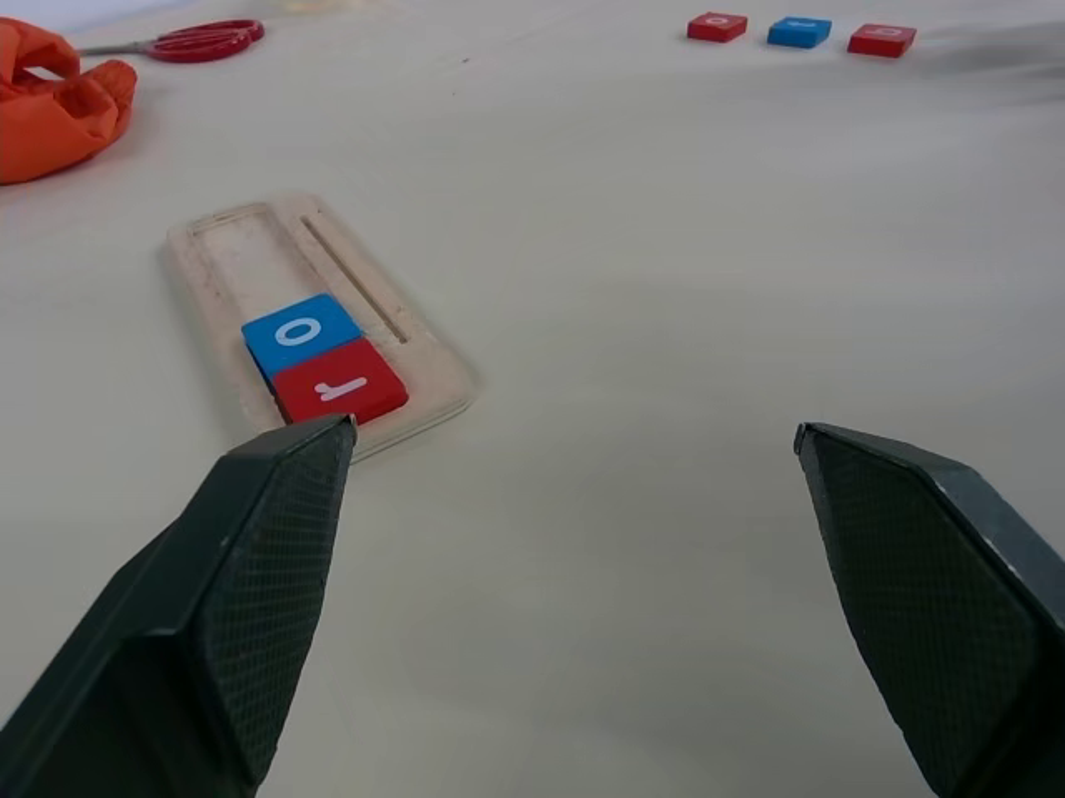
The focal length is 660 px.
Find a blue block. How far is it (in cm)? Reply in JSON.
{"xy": [308, 328], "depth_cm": 21.1}
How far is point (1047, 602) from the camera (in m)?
0.058
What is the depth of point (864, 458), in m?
0.084
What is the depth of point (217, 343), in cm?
22.5
